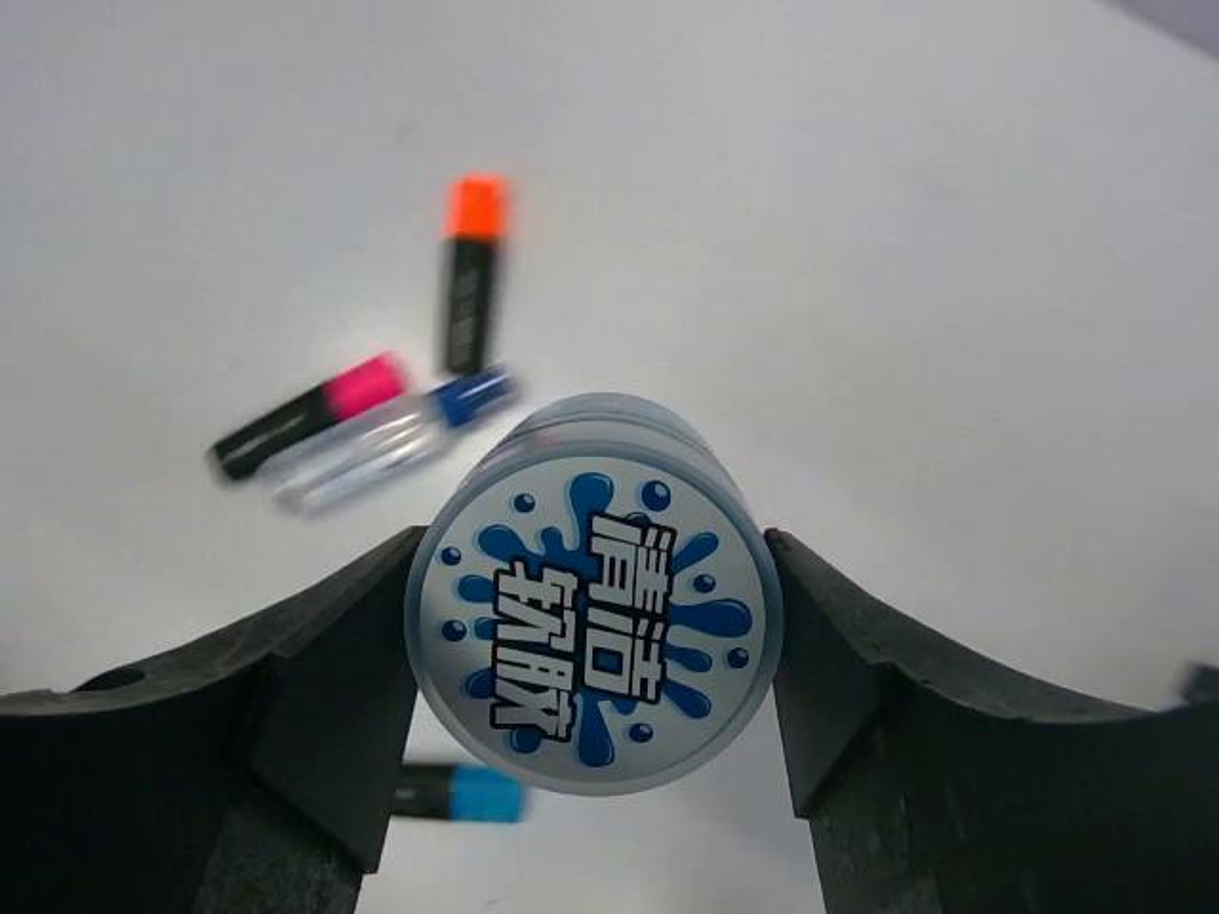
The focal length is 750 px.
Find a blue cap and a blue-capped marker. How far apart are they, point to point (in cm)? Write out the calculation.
Blue cap: at (484, 391), depth: about 37.7 cm
Blue-capped marker: at (395, 437), depth: about 39.3 cm
Gap in the image plane: about 5.5 cm
Depth gap = 39.3 - 37.7 = 1.6 cm
Straight-line distance = sqrt(gap in the image plane^2 + depth gap^2) = sqrt(5.5^2 + 1.6^2) = 5.7 cm
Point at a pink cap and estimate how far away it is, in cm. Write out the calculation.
Location: (374, 381)
Edge pixels: (328, 404), (400, 369)
Size in the image = sqrt((400 - 328)^2 + (404 - 369)^2) = 80 px
Real size: about 4.0 cm
Distance = focal length * real size / size in the image = 750 * 4.0 / 80 = 37.5 cm
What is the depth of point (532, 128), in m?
0.409
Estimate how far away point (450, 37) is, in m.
0.414
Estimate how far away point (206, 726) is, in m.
0.068
